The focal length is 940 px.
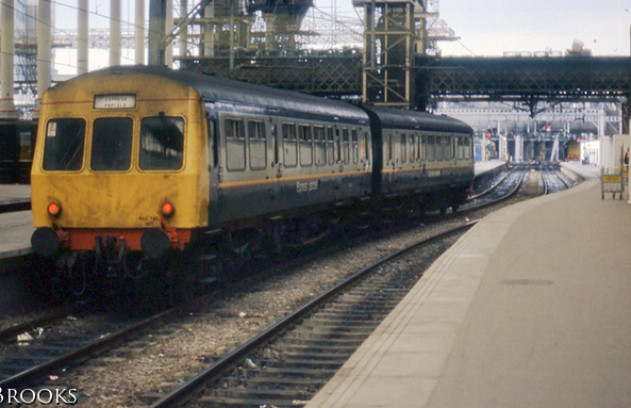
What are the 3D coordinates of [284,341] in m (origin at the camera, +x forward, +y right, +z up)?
(10.23, -0.33, -1.48)

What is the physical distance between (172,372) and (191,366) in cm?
24

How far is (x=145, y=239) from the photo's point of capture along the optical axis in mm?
11341

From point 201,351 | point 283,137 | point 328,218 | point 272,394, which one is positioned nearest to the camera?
point 272,394

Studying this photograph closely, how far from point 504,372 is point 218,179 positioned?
602cm

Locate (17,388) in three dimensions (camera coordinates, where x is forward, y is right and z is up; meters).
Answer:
(8.05, -2.55, -1.57)

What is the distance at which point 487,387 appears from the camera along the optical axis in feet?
22.4

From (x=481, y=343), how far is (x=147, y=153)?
5257mm

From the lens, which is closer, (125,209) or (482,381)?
(482,381)

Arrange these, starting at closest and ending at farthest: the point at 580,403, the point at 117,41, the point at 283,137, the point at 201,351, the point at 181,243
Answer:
the point at 580,403, the point at 201,351, the point at 181,243, the point at 283,137, the point at 117,41

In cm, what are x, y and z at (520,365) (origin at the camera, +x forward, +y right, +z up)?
(752, 162, -127)

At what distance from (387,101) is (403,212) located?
11983 mm

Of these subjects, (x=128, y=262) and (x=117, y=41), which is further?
(x=117, y=41)

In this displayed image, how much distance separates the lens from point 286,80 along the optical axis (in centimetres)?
4068

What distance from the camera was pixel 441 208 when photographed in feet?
102

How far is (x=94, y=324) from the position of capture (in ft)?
37.2

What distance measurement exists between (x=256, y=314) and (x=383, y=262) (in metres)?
5.50

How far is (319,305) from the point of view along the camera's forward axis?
12427mm

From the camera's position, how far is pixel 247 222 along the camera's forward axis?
1394 centimetres

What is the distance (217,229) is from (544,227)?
1107cm

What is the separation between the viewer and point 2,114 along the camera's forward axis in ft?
111

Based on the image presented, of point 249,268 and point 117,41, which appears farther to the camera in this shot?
point 117,41

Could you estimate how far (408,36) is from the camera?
38.2 m
